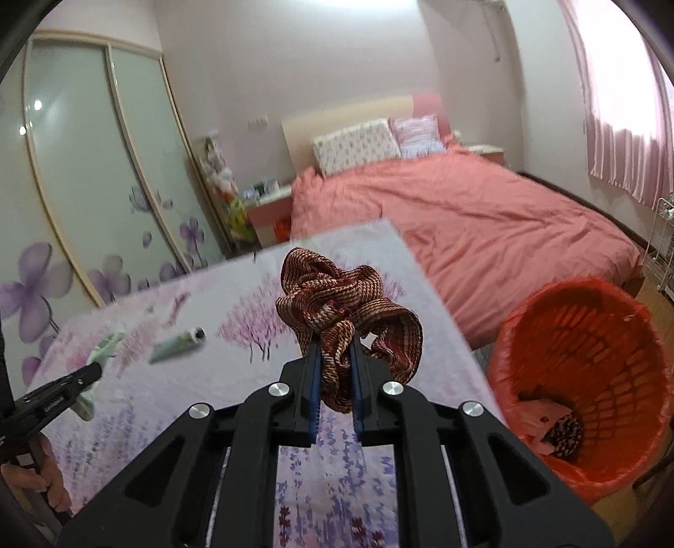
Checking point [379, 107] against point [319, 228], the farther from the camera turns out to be point [379, 107].
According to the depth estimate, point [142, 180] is 1.24 m from the camera.
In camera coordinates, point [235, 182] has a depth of 2.14 m.
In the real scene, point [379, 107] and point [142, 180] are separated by 1.91 m, point to point.
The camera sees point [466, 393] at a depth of 0.18 m.
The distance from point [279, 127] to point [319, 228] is 1.36 m.
